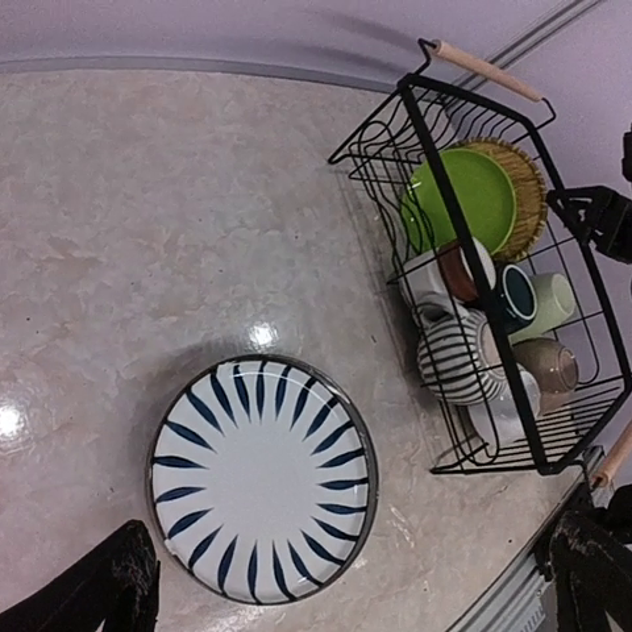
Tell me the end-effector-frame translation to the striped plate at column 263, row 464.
left by 0.067 metres, then down by 0.180 metres, then forward by 0.212 metres
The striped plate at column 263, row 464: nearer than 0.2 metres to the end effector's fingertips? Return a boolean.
false
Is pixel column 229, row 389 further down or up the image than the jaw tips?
up
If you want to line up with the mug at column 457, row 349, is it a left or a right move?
right
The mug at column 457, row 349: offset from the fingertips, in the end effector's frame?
right by 0.110 metres, then down by 0.139 metres, then forward by 0.327 metres
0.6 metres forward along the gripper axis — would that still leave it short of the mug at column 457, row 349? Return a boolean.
false
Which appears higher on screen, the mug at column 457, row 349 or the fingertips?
the mug at column 457, row 349
